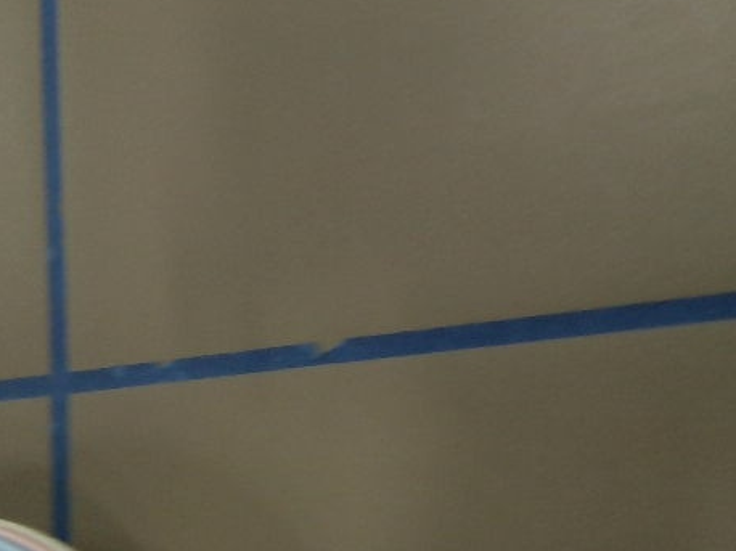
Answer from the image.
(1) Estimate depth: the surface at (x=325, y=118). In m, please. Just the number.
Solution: 0.326
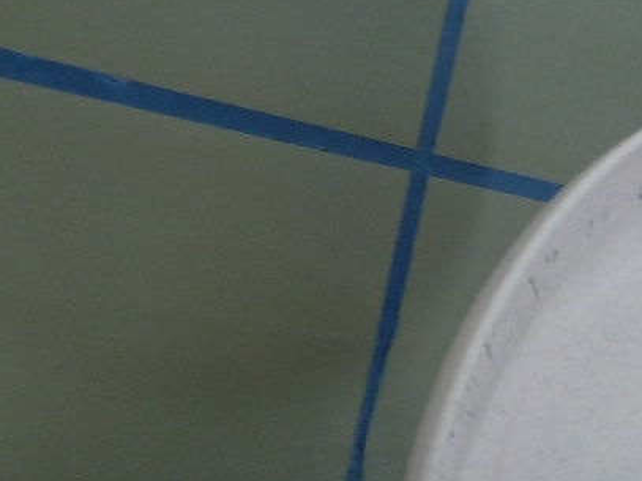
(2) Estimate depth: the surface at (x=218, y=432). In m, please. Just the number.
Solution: 0.305
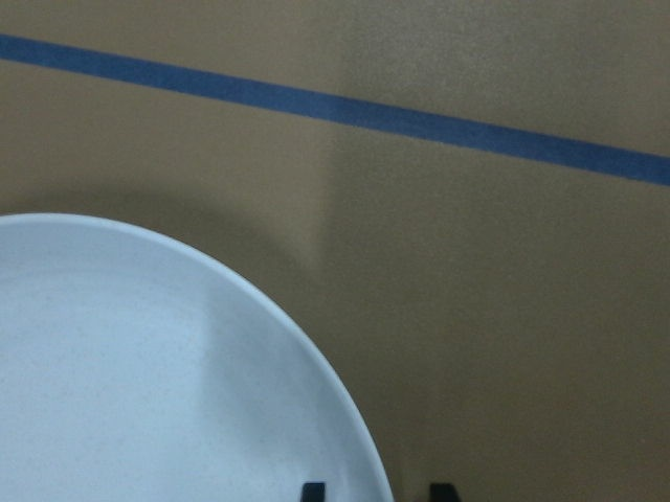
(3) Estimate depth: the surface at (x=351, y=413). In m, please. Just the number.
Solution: 0.146
